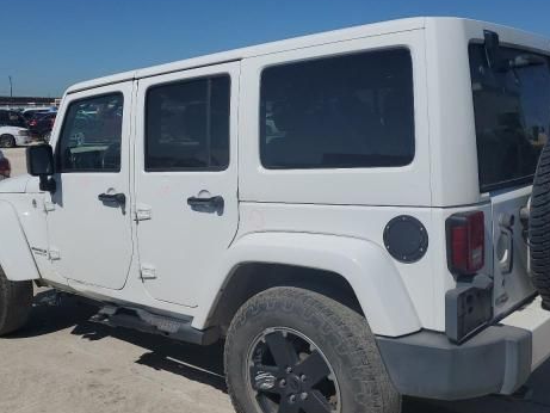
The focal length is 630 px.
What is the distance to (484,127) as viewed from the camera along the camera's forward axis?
2.74m

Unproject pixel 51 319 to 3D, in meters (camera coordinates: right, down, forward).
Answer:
(-2.02, 1.02, 5.68)

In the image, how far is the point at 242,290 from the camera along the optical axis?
3325mm

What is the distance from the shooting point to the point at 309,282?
3003mm

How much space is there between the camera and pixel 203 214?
3371mm

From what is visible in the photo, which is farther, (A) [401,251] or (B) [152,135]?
(B) [152,135]

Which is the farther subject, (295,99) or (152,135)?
(152,135)

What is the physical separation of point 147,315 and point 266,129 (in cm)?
142

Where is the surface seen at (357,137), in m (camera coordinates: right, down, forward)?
(0.36, -0.30, 2.80)

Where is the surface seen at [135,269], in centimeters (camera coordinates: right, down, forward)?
(-85, 38, 384)

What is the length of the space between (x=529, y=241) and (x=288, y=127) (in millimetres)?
1199

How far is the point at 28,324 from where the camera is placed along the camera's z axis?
549cm

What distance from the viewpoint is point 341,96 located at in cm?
286

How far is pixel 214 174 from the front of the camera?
10.9ft

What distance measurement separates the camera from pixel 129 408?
3813mm

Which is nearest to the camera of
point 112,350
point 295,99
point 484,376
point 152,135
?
point 484,376

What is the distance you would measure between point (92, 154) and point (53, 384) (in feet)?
5.14

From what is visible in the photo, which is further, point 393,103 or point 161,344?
point 161,344

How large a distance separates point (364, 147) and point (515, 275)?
0.94 m

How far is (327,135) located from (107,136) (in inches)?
67.3

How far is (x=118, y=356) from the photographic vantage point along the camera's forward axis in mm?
4703

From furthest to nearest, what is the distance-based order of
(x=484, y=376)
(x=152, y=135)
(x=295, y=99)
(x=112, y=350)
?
(x=112, y=350) > (x=152, y=135) > (x=295, y=99) > (x=484, y=376)

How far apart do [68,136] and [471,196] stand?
113 inches
